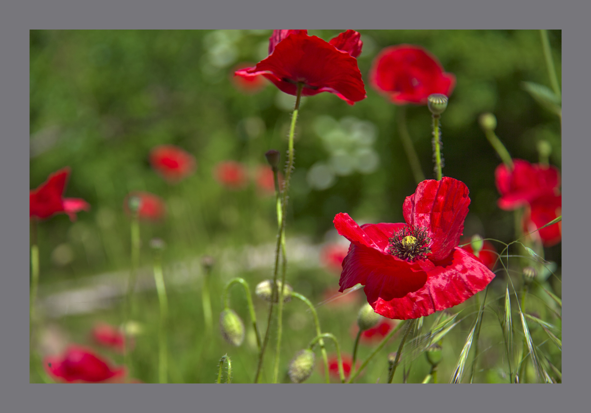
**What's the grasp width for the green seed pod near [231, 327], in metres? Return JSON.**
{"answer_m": 0.013}

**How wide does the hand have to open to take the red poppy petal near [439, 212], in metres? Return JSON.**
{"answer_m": 0.037}

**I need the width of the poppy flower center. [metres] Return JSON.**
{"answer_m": 0.020}

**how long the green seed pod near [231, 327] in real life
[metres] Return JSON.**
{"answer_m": 0.021}

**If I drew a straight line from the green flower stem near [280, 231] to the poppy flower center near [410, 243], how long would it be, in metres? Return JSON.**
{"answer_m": 0.063}

